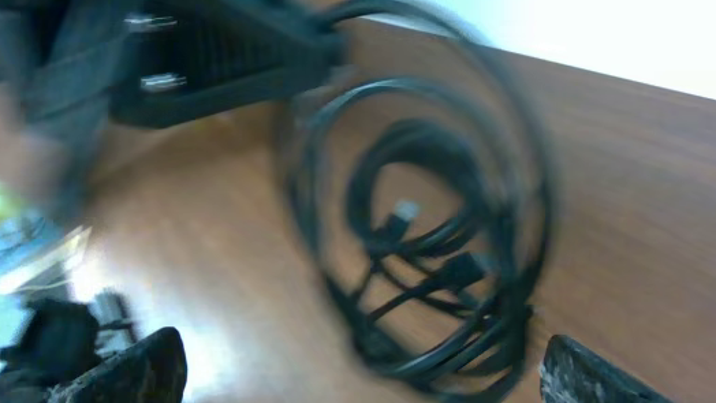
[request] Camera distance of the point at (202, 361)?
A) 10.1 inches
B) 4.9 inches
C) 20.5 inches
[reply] C
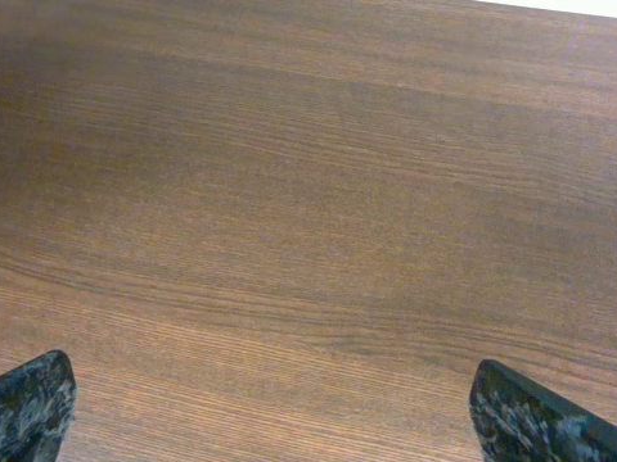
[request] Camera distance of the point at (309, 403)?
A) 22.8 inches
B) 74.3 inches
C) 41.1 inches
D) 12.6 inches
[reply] D
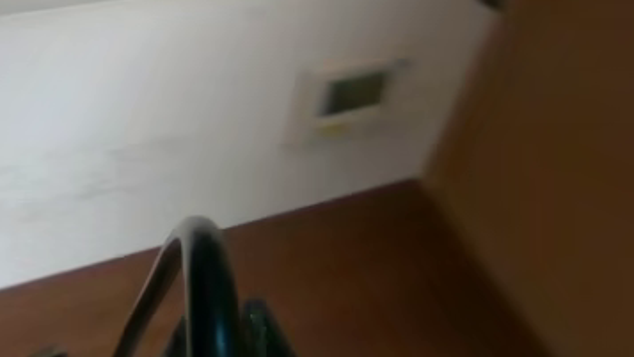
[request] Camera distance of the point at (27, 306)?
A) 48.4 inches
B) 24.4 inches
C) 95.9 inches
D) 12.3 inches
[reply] B
